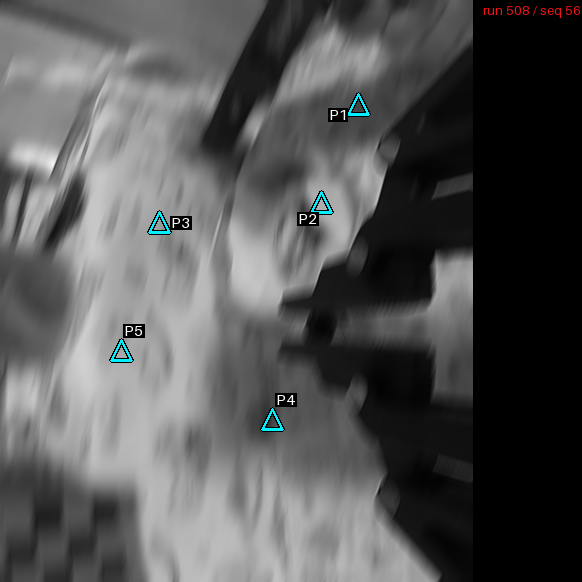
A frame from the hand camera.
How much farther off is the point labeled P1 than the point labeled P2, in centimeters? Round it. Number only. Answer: 5
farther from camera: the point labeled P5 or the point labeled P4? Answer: point labeled P4
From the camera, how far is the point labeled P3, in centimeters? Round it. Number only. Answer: 24
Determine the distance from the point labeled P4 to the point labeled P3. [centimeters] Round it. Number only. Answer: 16
